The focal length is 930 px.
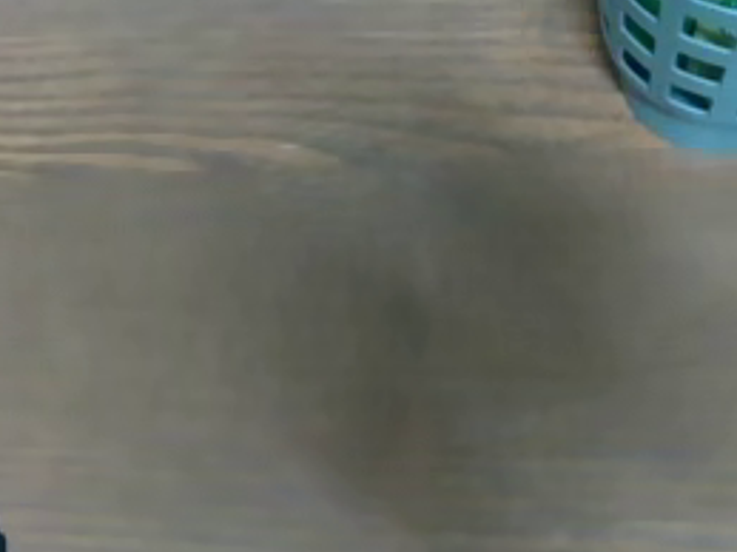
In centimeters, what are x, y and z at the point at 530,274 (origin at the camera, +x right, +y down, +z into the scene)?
(6.7, -0.1, 37.9)

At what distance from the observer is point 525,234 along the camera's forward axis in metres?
0.386

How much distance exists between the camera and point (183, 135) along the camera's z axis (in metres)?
0.424

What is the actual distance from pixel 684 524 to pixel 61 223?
28.3 cm

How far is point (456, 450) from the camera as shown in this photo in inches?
13.95

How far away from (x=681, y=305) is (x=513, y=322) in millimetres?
68

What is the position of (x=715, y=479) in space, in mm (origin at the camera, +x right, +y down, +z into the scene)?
(129, 75, 339)

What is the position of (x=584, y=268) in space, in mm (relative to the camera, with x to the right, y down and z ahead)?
(90, -3, 377)

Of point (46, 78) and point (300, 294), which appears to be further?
point (46, 78)

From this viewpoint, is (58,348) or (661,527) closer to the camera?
(661,527)

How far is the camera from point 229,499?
0.357 metres

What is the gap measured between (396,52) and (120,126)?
132 millimetres

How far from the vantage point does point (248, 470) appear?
0.360m

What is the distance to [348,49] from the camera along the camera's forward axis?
17.08 inches

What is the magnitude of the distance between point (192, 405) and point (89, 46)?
19.1 cm

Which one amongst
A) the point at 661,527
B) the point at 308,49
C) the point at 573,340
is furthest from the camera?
the point at 308,49

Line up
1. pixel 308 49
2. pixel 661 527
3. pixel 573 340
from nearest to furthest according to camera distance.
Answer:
pixel 661 527, pixel 573 340, pixel 308 49

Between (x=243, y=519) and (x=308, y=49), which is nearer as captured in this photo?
(x=243, y=519)

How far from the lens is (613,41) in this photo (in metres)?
0.359

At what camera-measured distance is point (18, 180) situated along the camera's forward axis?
42.3cm

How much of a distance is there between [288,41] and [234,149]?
63 mm

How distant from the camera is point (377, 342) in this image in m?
0.374
